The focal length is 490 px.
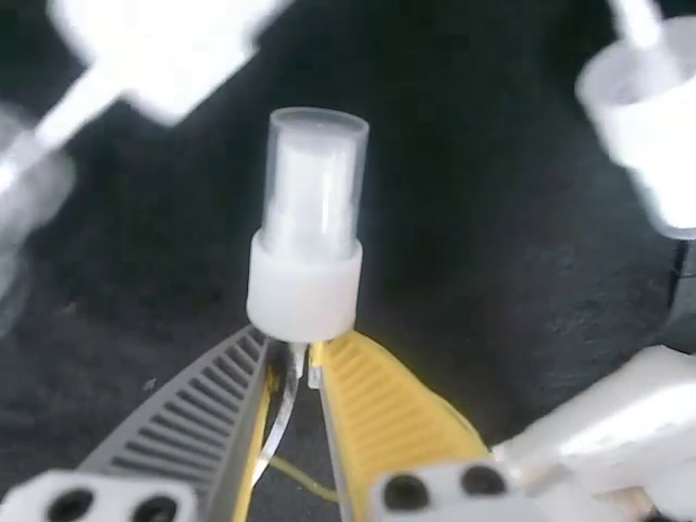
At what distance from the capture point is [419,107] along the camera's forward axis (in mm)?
101

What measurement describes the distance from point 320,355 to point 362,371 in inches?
0.47

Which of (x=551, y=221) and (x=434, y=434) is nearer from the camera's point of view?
(x=434, y=434)

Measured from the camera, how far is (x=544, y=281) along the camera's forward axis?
0.12 m

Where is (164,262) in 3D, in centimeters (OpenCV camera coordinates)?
(-4.0, 0.2, 11.5)

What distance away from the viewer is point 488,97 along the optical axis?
0.10m

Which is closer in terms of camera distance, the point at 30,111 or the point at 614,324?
the point at 30,111

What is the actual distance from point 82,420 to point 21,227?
6.0 cm

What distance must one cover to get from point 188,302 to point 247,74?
0.184ft

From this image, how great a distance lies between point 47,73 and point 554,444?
0.503 feet

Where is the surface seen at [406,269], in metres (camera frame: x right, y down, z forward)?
(0.017, 0.004, 0.120)

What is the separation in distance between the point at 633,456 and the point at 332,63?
13.9cm

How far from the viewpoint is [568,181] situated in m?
0.11

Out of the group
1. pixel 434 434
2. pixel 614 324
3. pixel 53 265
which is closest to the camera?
pixel 434 434

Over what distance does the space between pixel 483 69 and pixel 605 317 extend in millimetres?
76

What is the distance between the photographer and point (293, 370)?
12.1 centimetres

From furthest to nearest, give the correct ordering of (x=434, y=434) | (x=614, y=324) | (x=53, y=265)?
(x=614, y=324), (x=53, y=265), (x=434, y=434)

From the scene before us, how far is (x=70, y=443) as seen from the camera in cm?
14.2

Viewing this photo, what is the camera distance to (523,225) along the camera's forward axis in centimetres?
11.7

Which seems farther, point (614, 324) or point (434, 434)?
point (614, 324)

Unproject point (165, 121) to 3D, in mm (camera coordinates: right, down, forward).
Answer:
(-34, -27, 99)

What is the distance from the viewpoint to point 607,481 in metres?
0.15

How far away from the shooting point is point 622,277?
127 mm
